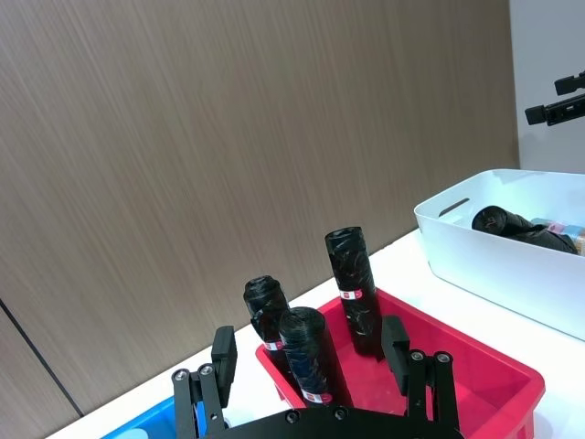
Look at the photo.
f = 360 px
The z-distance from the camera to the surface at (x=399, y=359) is 16.0cm.
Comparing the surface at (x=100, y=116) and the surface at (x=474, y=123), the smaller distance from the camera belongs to the surface at (x=100, y=116).
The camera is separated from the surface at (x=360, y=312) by 43.8cm.
